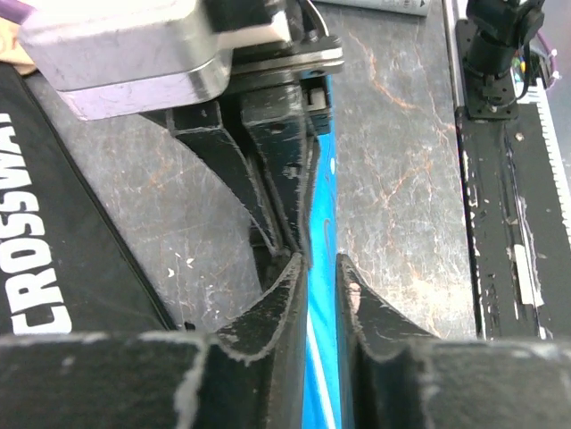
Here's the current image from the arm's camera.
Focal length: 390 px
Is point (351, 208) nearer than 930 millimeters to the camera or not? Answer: Yes
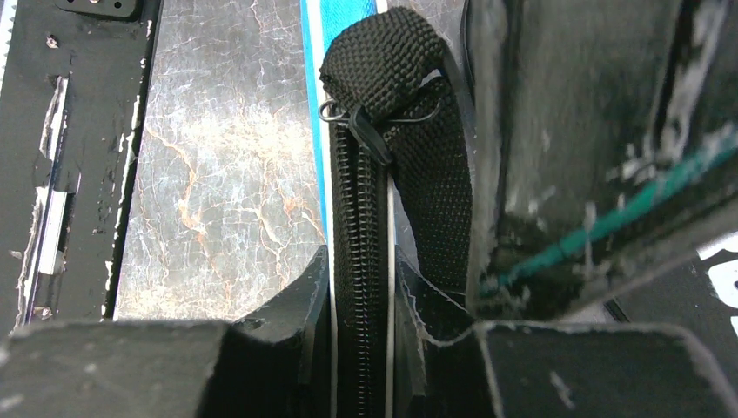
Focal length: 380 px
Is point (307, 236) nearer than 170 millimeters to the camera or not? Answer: No
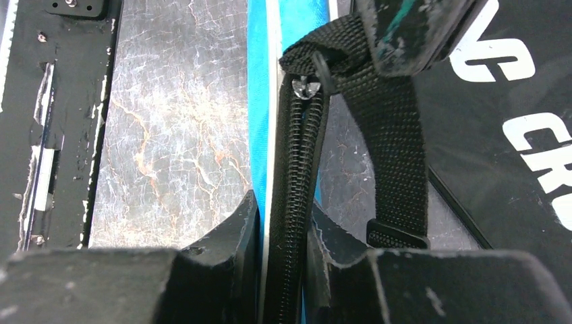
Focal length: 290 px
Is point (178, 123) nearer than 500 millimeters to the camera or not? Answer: Yes
